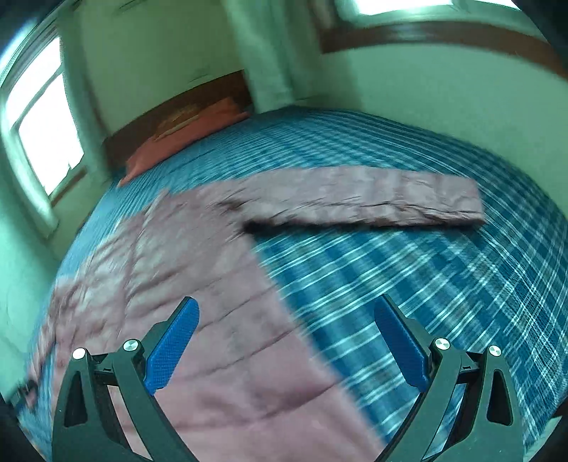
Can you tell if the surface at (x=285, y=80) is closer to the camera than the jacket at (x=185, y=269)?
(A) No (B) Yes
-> A
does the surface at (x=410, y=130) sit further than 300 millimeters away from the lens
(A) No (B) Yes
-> B
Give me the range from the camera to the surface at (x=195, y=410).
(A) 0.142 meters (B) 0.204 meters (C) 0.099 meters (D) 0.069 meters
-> A
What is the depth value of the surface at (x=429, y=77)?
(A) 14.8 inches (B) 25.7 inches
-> A
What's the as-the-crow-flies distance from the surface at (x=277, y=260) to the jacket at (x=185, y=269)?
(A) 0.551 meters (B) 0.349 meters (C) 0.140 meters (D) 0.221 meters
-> C
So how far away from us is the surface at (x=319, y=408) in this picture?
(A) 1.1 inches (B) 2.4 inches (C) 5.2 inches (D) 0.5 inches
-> C
